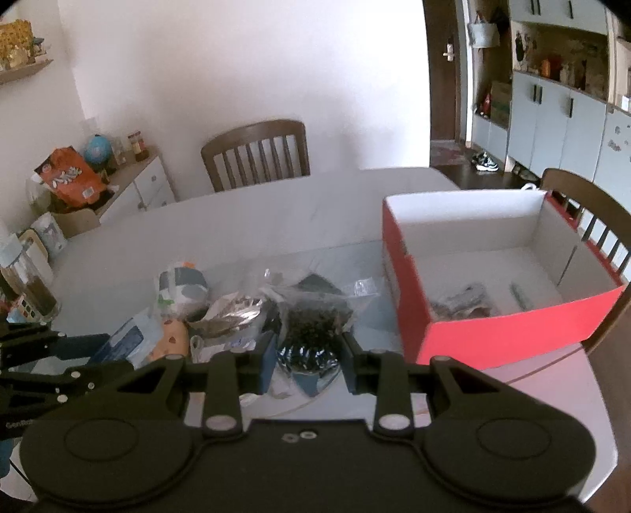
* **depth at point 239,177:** 50 inches
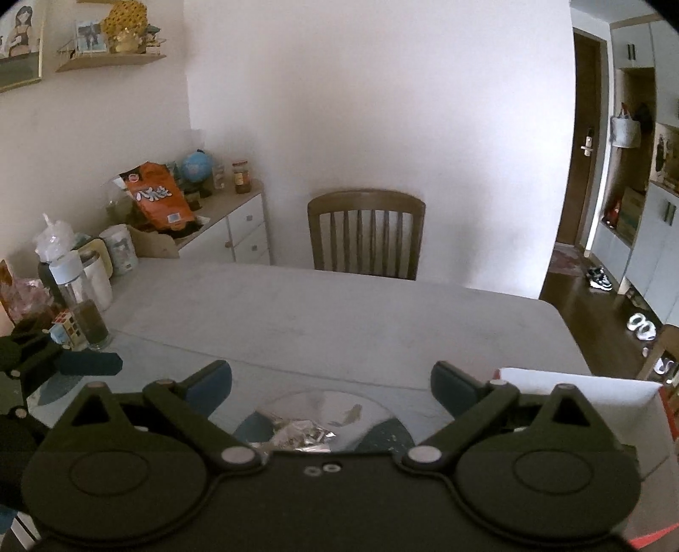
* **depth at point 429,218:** 49 inches
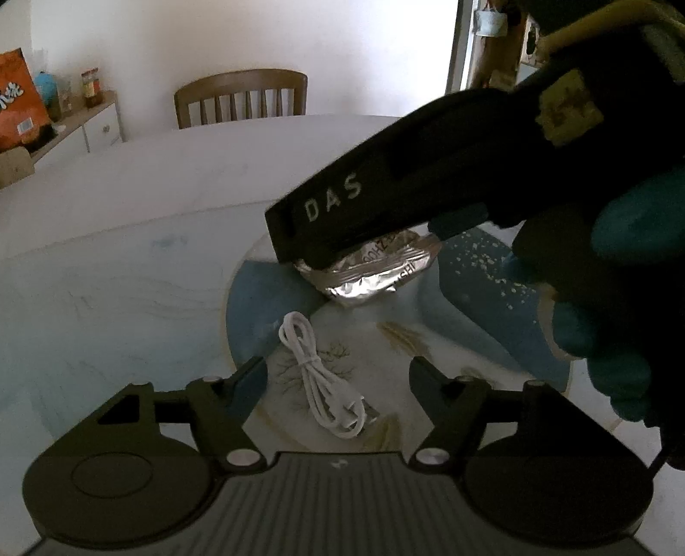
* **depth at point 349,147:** 16 inches
